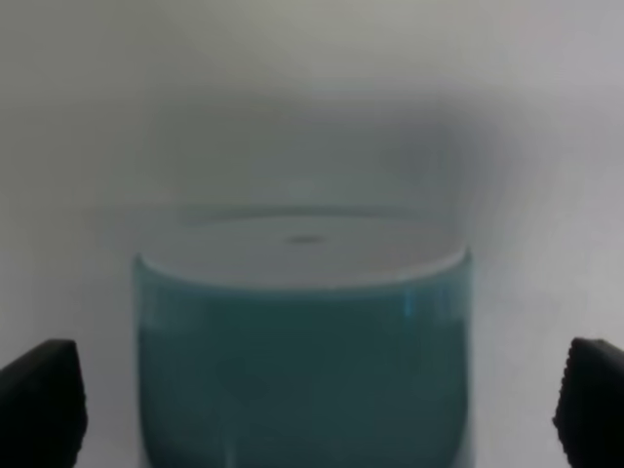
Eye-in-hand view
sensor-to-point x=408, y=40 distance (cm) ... 15.6
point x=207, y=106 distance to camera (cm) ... 16.5
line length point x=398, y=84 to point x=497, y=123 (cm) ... 2.8
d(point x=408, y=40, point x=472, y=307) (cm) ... 7.5
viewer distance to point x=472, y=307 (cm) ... 16.5
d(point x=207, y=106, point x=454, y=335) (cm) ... 9.4
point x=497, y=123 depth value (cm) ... 15.6
